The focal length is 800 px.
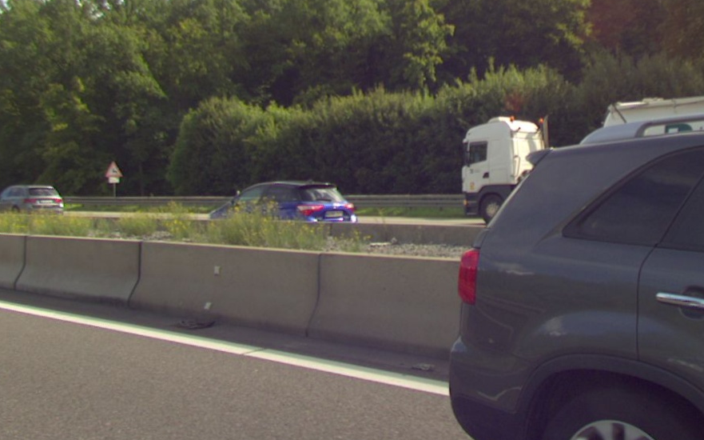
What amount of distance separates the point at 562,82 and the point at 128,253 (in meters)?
35.8

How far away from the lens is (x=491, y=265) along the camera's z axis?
10.9ft

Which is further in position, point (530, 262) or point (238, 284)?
point (238, 284)

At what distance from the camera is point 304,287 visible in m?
8.49

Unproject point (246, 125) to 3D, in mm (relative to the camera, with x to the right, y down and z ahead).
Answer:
(-7756, -6928, 59900)

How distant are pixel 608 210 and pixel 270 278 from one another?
245 inches

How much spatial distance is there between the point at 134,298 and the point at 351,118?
41689 millimetres

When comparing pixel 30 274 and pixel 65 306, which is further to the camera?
pixel 30 274

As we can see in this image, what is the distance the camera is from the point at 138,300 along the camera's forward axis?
10.6 m

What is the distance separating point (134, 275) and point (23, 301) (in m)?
2.46

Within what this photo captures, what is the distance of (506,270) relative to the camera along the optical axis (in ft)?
10.5

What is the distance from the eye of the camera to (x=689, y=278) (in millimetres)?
2722

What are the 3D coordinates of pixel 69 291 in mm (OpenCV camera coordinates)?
(-4060, 990, 11925)

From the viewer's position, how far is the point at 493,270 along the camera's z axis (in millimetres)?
3350

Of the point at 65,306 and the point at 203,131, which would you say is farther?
the point at 203,131

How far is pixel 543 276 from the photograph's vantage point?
3.12 metres

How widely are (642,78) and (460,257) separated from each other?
39.9 meters

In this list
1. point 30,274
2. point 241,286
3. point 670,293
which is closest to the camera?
point 670,293

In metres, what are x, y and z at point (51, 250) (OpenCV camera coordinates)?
(-4.61, 0.45, 12.69)

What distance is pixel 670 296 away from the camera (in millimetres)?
2728

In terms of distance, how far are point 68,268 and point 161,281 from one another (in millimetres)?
2513

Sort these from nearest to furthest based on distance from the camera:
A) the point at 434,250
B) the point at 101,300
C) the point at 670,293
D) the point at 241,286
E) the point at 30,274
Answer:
the point at 670,293 < the point at 434,250 < the point at 241,286 < the point at 101,300 < the point at 30,274

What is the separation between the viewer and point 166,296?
10281mm
